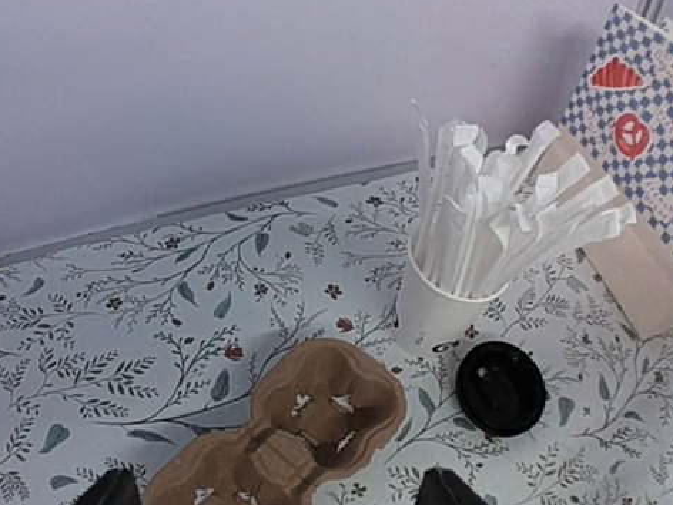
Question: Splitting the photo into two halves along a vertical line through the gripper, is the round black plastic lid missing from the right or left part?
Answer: left

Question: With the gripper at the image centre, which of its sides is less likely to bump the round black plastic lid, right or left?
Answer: left

